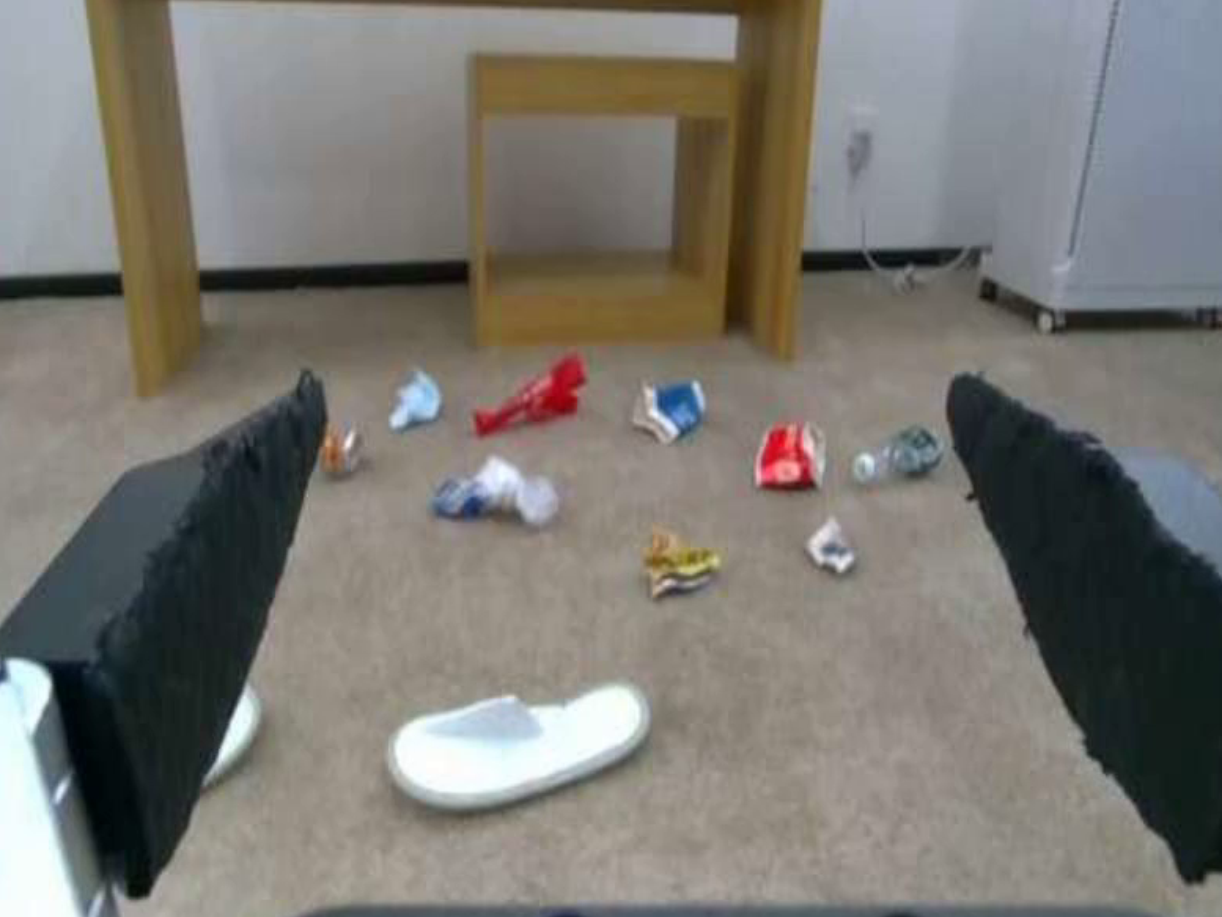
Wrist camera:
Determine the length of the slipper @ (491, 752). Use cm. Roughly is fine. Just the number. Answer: 25
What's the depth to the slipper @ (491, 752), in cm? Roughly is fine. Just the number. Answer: 72
